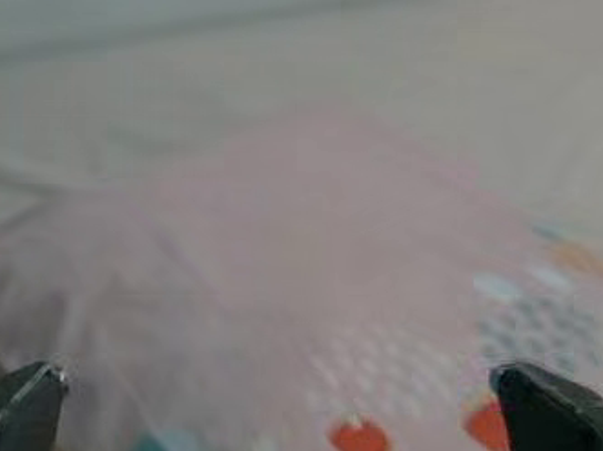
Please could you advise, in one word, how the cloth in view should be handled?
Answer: Gently
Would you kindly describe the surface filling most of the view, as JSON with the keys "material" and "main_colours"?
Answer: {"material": "fabric", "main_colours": ["pink", "off-white"]}
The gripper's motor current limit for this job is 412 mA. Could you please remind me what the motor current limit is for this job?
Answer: The motor current limit for this job is 412 mA.
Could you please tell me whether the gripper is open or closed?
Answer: Open, fingers wide apart
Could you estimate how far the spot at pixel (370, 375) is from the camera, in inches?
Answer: approx. 13.4 inches
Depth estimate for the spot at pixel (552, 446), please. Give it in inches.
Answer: approx. 3.9 inches
